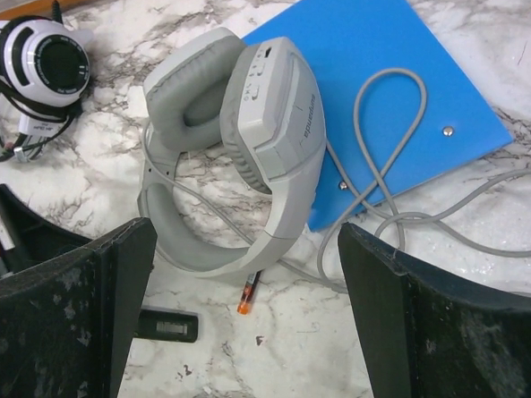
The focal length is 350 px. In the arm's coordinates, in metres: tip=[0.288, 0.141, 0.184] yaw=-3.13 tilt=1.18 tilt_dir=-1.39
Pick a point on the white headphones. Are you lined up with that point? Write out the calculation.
White headphones: pixel (250, 98)
Where the gripper would land if lowered straight down: (325, 257)
Offset right in the picture ≈ -0.019 m
Offset up in the picture ≈ 0.097 m
Picture right, in the arm's axes = (cos(yaw), sin(yaw)) = (cos(-3.13), sin(-3.13)) = (-1.000, -0.012)
Picture up, in the arm's axes = (-sin(yaw), cos(yaw)) = (0.012, -1.000)
Move = offset right × picture right + offset up × picture up = -0.019 × (-1.000, -0.012) + 0.097 × (0.012, -1.000) = (0.020, -0.097) m
Goal = tip + move = (0.288, 0.141) + (0.020, -0.097) = (0.308, 0.044) m
Distance to move = √(0.020² + (-0.097)²) = 0.099 m
Lined up (within 0.02 m)? 0.099 ≥ 0.02, so no
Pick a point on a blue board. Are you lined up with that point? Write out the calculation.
Blue board: pixel (354, 29)
Where the gripper would land if lowered straight down: (325, 257)
Offset right in the picture ≈ 0.045 m
Offset up in the picture ≈ 0.208 m
Picture right, in the arm's axes = (cos(yaw), sin(yaw)) = (cos(-3.13), sin(-3.13)) = (-1.000, -0.012)
Picture up, in the arm's axes = (-sin(yaw), cos(yaw)) = (0.012, -1.000)
Move = offset right × picture right + offset up × picture up = 0.045 × (-1.000, -0.012) + 0.208 × (0.012, -1.000) = (-0.043, -0.209) m
Goal = tip + move = (0.288, 0.141) + (-0.043, -0.209) = (0.245, -0.068) m
Distance to move = √((-0.043)² + (-0.209)²) = 0.213 m
Lined up (within 0.02 m)? 0.213 ≥ 0.02, so no
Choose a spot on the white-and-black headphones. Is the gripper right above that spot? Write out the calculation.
White-and-black headphones: pixel (28, 60)
Where the gripper would land if lowered straight down: (325, 257)
Offset right in the picture ≈ -0.288 m
Offset up in the picture ≈ 0.215 m
Picture right, in the arm's axes = (cos(yaw), sin(yaw)) = (cos(-3.13), sin(-3.13)) = (-1.000, -0.012)
Picture up, in the arm's axes = (-sin(yaw), cos(yaw)) = (0.012, -1.000)
Move = offset right × picture right + offset up × picture up = -0.288 × (-1.000, -0.012) + 0.215 × (0.012, -1.000) = (0.291, -0.212) m
Goal = tip + move = (0.288, 0.141) + (0.291, -0.212) = (0.579, -0.071) m
Distance to move = √(0.291² + (-0.212)²) = 0.360 m
Lined up (within 0.02 m)? 0.360 ≥ 0.02, so no
